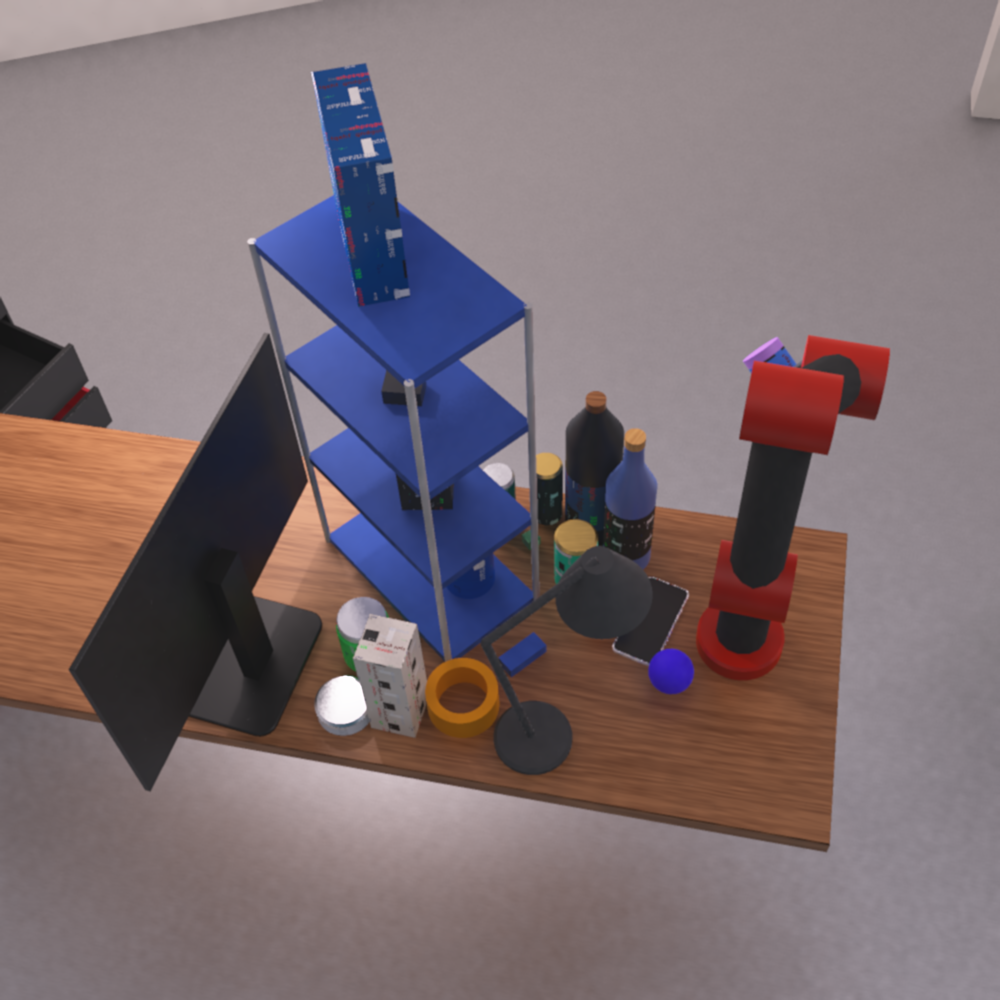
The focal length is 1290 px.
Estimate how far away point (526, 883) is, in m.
2.51
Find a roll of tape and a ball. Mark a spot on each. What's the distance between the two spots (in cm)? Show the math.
Roll of tape: at (462, 675), depth ~ 191.9 cm
Ball: at (671, 671), depth ~ 186.4 cm
Gap in the image plane ~ 30.5 cm
Depth gap = 191.9 - 186.4 = 5.5 cm
Straight-line distance = sqrt(gap in the image plane**2 + depth gap**2) = sqrt(30.5**2 + 5.5**2) = 31.0 cm
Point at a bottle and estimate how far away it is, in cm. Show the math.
Position in the image: (591, 460)
Opposite edges: (565, 468), (614, 468)
Apparent span = 614 - 565 = 49 px
Physical span ~ 7.5 cm
Distance = focal length * physical span / apparent span = 1290 * 7.5 / 49 = 197.4 cm
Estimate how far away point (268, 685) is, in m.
1.94
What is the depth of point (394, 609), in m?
2.02
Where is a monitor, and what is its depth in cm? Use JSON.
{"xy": [207, 590], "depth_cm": 175.0}
